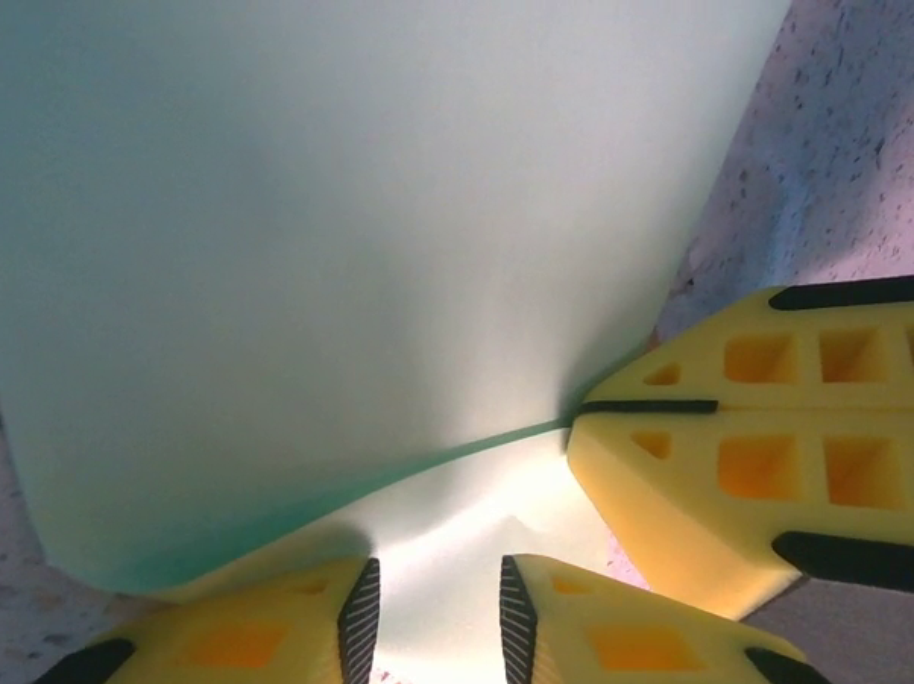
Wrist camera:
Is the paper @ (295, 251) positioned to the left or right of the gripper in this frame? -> Left for the paper @ (295, 251).
